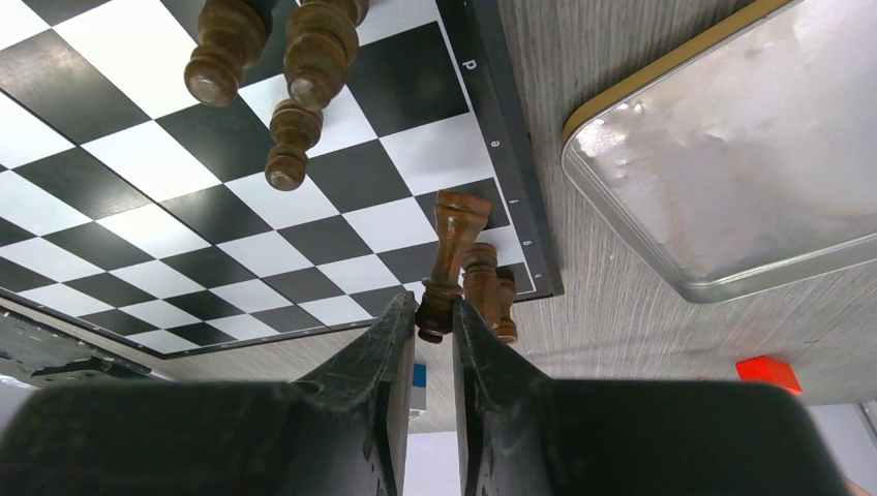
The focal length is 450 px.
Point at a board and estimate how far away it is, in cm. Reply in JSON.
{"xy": [195, 262], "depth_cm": 21.0}
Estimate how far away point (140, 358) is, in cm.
36.1
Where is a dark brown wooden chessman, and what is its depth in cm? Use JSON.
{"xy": [461, 209], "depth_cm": 13.6}
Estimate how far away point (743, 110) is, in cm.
16.0
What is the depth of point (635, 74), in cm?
14.6
